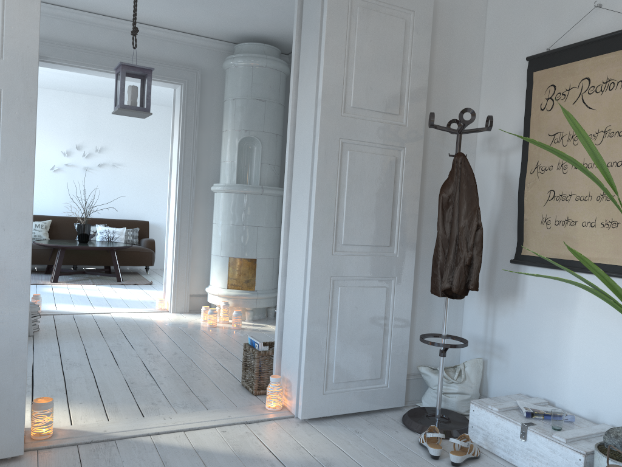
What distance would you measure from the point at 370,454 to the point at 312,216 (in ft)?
3.84

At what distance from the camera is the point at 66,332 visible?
442 cm

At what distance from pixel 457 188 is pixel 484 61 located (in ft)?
3.41

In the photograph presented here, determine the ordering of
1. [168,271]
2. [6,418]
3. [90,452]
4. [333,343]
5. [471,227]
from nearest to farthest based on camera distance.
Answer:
[6,418]
[90,452]
[471,227]
[333,343]
[168,271]

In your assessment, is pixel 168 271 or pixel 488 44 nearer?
pixel 488 44

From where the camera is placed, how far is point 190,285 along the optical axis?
5648 millimetres

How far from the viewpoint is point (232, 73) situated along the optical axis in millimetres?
5295

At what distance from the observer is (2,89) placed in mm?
2078

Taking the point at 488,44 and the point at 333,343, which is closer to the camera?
the point at 333,343

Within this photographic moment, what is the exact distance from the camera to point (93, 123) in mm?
8766

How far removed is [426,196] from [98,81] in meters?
6.23

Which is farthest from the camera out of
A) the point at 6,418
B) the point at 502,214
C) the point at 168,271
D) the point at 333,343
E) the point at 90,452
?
the point at 168,271

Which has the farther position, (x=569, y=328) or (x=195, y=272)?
(x=195, y=272)

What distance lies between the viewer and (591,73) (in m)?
2.60

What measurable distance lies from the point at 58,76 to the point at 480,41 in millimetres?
6365

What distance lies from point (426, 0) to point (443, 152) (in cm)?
85

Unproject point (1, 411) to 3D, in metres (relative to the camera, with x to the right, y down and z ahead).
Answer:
(-1.24, 0.67, 2.16)

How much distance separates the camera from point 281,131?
5.47m

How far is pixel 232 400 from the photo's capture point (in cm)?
308

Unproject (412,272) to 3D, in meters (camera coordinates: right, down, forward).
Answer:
(0.57, 0.16, 3.05)

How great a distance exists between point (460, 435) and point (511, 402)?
0.30 metres

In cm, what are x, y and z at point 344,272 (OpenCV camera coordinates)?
(18, 15, 285)

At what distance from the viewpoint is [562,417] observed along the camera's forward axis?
236 centimetres
